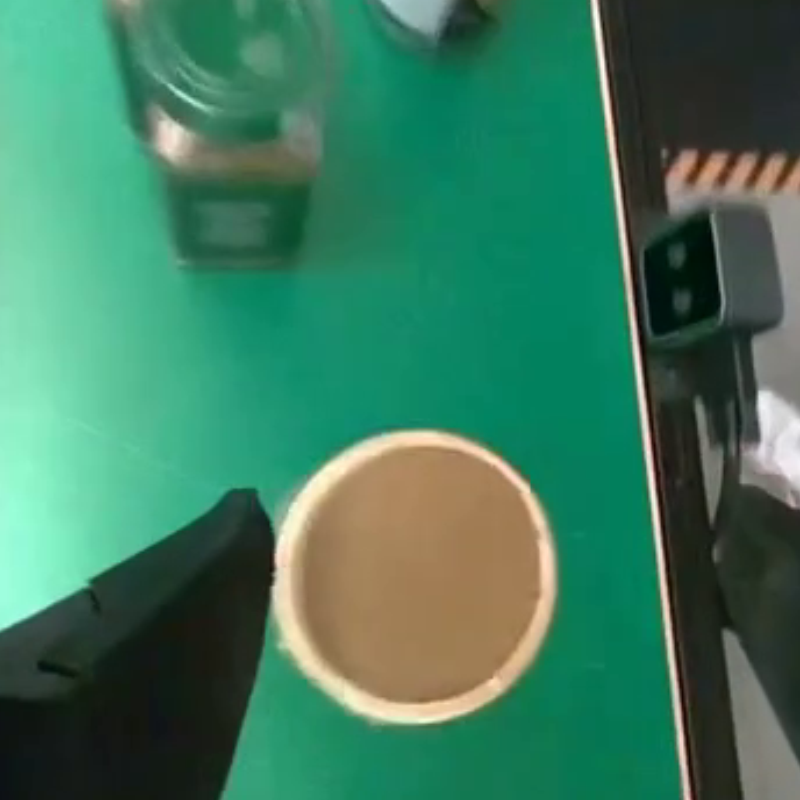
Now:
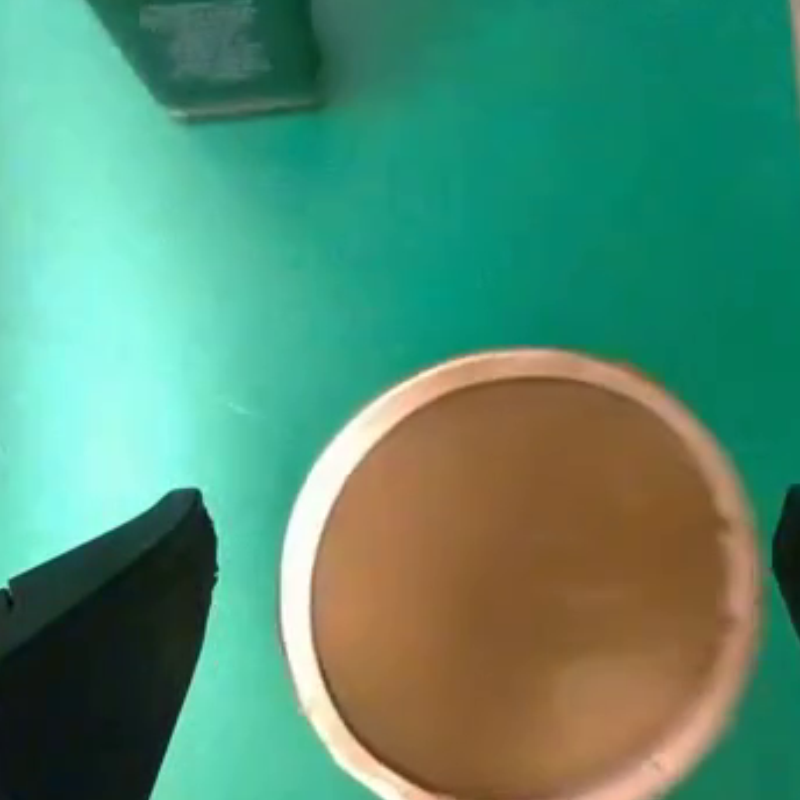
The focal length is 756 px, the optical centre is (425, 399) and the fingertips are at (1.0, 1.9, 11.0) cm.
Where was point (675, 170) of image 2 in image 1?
[538, 331]
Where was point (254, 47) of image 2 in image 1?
[260, 230]
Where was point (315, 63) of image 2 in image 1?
[295, 240]
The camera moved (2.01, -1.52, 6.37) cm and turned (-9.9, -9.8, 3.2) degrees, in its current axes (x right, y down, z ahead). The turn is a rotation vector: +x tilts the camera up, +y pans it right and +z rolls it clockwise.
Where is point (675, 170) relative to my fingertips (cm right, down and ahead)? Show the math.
Match in image 1: (538, 331)
Lens distortion: small
Without the rotation = (538, 331) rotated by (9.9, 9.8, -3.2) degrees = (673, 179)
Shift in y = 179 − 170 = 9 px, too small to triangulate
Depth ≈ 20.4 cm
Right of the camera = (x − centre x) × depth ÷ focal length = (675 − 425) × 20.4 ÷ 756 = 6.7 cm
Down from the camera = (y − centre y) × depth ÷ focal length = (170 − 399) × 20.4 ÷ 756 = -6.2 cm
From the fingertips = (right, down, depth) − fingertips = (6.7, -6.2, 20.4) − (1.0, 1.9, 11.0) = (5.7, -8.1, 9.4) cm
Would closing now pinch that exact spot? no
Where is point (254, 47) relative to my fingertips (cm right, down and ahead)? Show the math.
Match in image 1: (260, 230)
Lens distortion: small
Without the rotation = (260, 230) rotated by (9.9, 9.8, -3.2) degrees = (374, 98)
Shift in x = 374 − 254 = 120 px
Pixels from centre = 374 − 425 = -51 px
Depth = (focal length × move right − pixels from centre × move ahead) ÷ shift = (756 × 2.01 − (-51) × 6.37) ÷ 120 = (1519.56 − (-324.87)) ÷ 120 = 1844.43 ÷ 120 = 15.4 cm
Right of the camera = (x − centre x) × depth ÷ focal length = (254 − 425) × 15.4 ÷ 756 = -3.5 cm
Down from the camera = (y − centre y) × depth ÷ focal length = (47 − 399) × 15.4 ÷ 756 = -7.2 cm
From the fingertips = (right, down, depth) − fingertips = (-3.5, -7.2, 15.4) − (1.0, 1.9, 11.0) = (-4.5, -9.1, 4.4) cm
Would closing now pinch that exact spot? no
